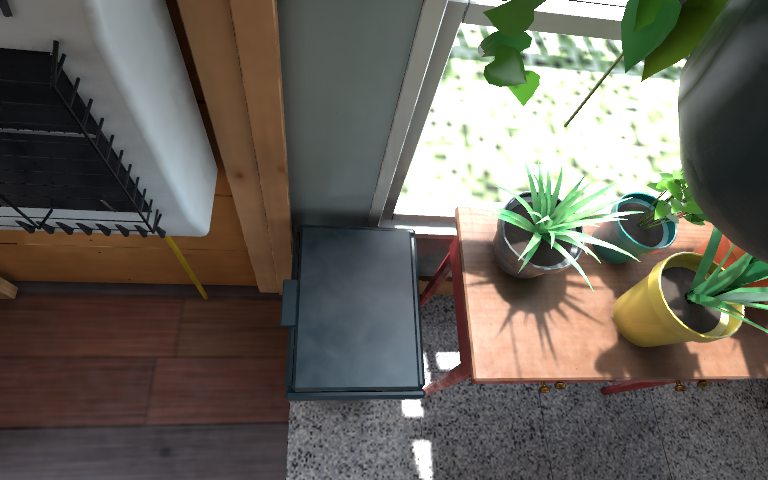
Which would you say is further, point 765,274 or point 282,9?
point 765,274

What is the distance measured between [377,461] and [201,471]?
492 mm

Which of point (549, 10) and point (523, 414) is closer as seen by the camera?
point (549, 10)

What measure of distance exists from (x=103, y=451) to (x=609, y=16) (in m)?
1.534

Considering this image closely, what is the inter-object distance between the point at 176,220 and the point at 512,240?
595 millimetres

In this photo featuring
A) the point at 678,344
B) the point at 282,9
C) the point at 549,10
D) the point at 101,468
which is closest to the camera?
the point at 282,9

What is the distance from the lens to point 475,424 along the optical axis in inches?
56.96

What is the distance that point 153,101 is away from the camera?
528 millimetres

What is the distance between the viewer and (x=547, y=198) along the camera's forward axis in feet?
2.900

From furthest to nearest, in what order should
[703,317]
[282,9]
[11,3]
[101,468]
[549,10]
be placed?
[101,468]
[703,317]
[549,10]
[282,9]
[11,3]

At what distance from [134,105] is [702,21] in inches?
20.43

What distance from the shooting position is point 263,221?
3.489 ft

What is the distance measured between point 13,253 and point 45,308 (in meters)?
0.240

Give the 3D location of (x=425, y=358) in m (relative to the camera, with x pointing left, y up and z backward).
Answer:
(-0.135, -0.386, -1.510)

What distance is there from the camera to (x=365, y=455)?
1363mm

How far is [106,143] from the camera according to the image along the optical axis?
529 mm

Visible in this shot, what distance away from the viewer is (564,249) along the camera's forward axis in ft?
2.753

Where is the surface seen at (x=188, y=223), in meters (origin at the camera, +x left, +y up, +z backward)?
(0.307, 0.026, -0.729)

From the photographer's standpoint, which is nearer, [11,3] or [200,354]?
[11,3]

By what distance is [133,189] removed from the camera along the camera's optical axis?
62.0 cm

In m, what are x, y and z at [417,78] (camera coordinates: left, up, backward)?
(-0.050, 0.242, -0.696)

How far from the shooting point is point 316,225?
1.053 m

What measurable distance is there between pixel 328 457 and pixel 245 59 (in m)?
1.136
